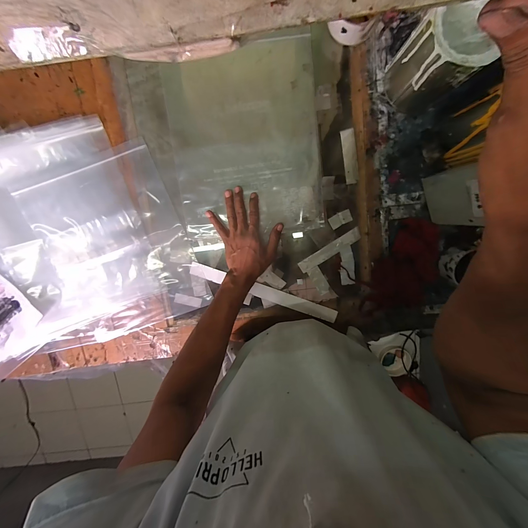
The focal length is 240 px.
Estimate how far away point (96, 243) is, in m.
0.491
